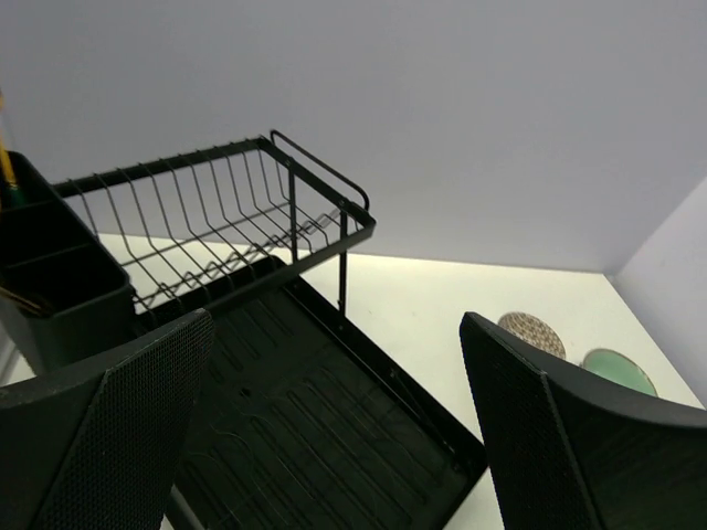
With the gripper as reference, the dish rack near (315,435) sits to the left.
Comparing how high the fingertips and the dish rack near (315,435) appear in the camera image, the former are higher.
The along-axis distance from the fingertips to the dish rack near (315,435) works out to 10.1 cm.
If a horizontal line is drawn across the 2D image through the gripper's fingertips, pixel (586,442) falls below it.
